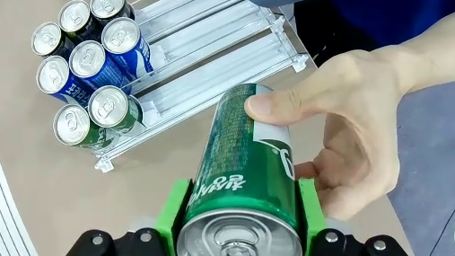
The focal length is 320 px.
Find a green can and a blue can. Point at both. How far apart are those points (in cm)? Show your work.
Green can: at (239, 240), depth ≈ 11.2 cm
Blue can: at (123, 40), depth ≈ 39.2 cm
Gap across the image ≈ 19.8 cm
Depth gap = 39.2 − 11.2 = 28.0 cm
Straight-line distance = √(gap across the image² + depth gap²) = √(19.8² + 28.0²) = 34.3 cm
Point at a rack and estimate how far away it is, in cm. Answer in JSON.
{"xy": [214, 42], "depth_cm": 53.9}
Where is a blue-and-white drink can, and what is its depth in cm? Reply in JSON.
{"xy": [91, 65], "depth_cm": 37.9}
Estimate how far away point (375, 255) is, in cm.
9.2
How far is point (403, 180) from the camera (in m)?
1.442
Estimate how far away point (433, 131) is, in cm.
150.5
